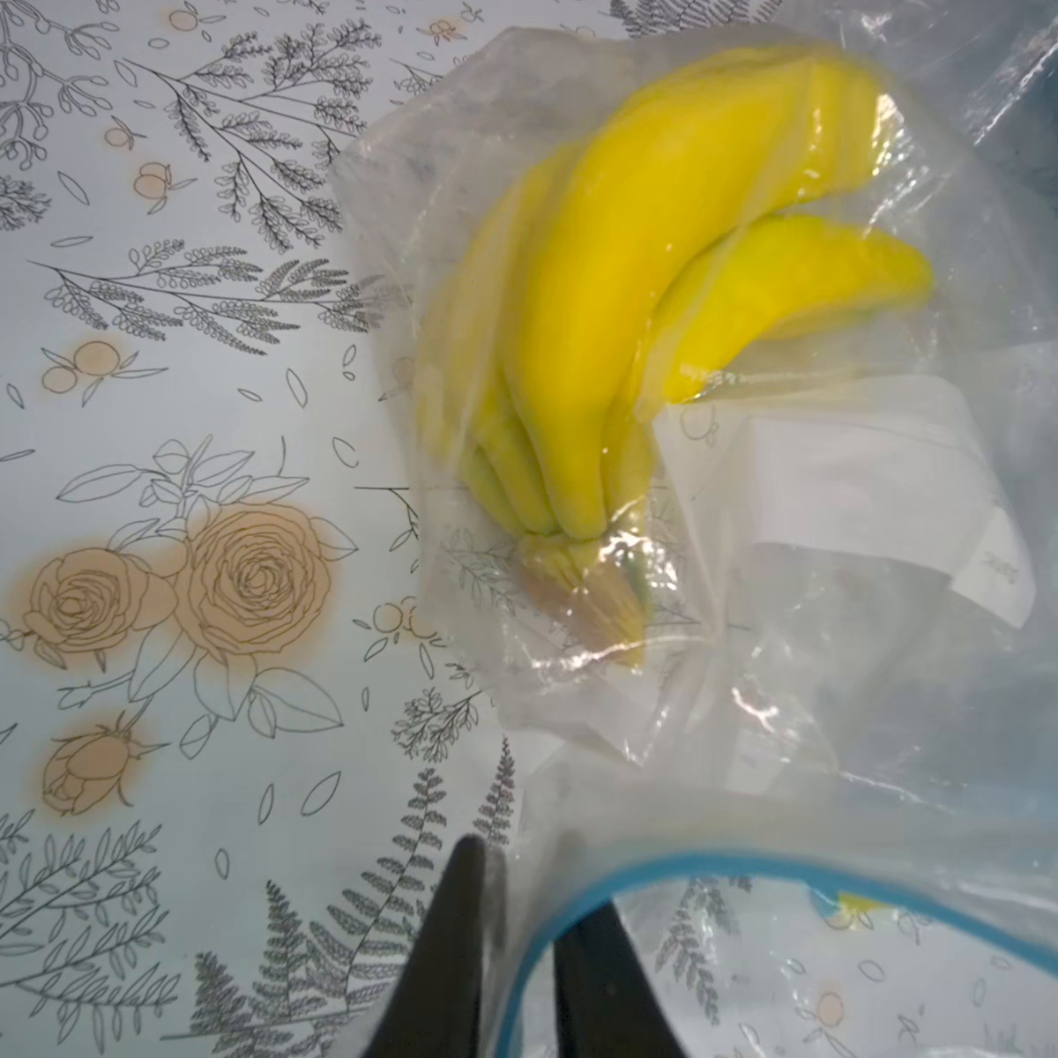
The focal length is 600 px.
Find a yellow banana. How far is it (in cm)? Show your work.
Position in the image: (751, 134)
Endpoints: (525, 429), (810, 52)
Span in the image = sqrt((810 - 525)^2 + (429 - 52)^2) = 473 px
True span ≈ 12.7 cm
Distance = focal length * true span / span in the image = 600 * 12.7 / 473 = 16.1 cm
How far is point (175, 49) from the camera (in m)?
0.209
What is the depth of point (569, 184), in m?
0.142
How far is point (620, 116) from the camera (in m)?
0.146
